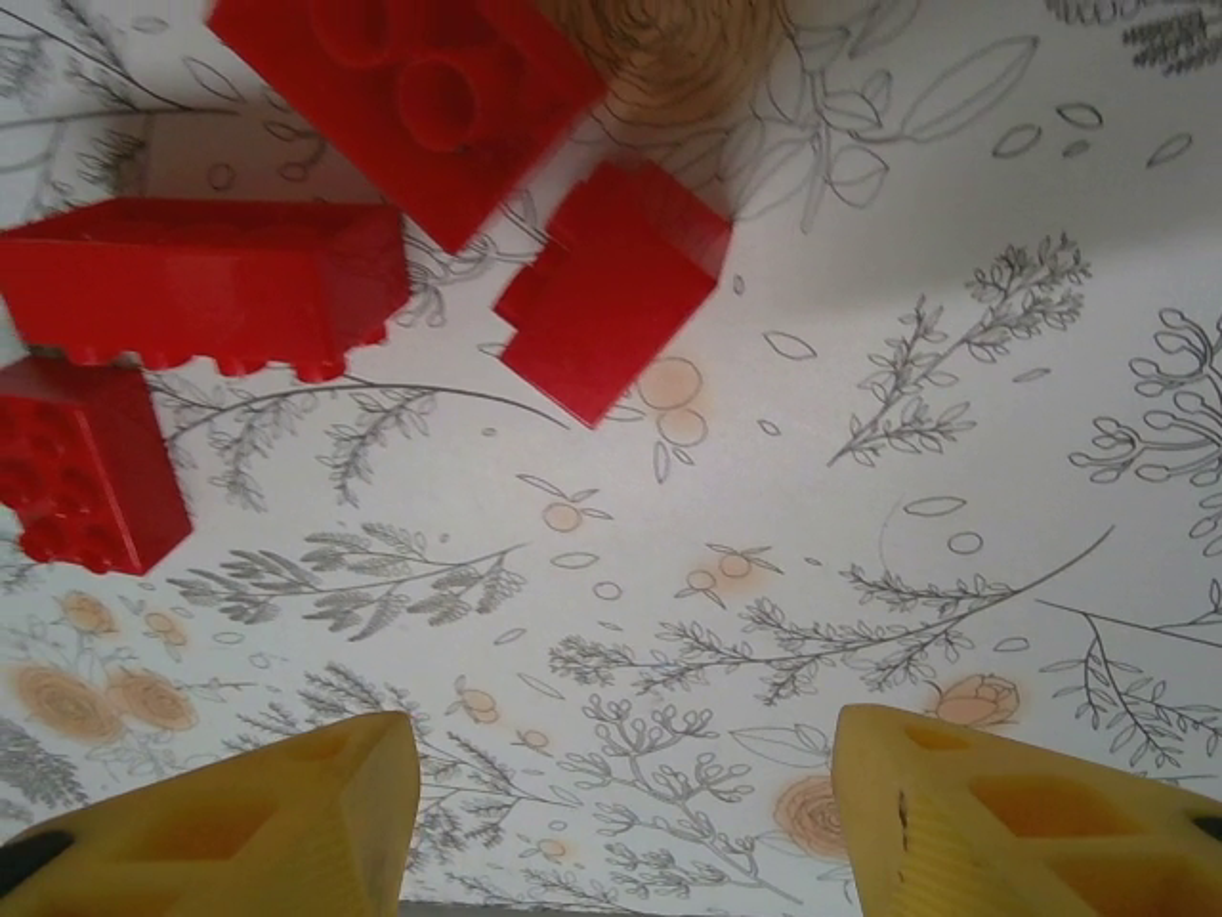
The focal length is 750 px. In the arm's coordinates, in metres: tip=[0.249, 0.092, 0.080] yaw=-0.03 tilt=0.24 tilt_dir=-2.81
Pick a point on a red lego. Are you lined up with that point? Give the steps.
Red lego: pixel (447, 96)
Spot straight below the gripper: (698, 458)
Error right in the picture ~ -0.036 m
Error up in the picture ~ 0.070 m
Picture right, in the arm's axes = (cos(yaw), sin(yaw)) = (cos(-0.03), sin(-0.03)) = (1.000, -0.030)
Picture up, in the arm's axes = (-sin(yaw), cos(yaw)) = (0.030, 1.000)
Move = error right * picture right + error up * picture up = -0.036 * (1.000, -0.030) + 0.070 * (0.030, 1.000) = (-0.034, 0.071) m
New position = tip + move = (0.249, 0.092) + (-0.034, 0.071) = (0.215, 0.163) m
Distance to move = sqrt((-0.034)**2 + 0.071**2) = 0.079 m
Lined up (within 0.02 m)? 0.079 >= 0.02, so no
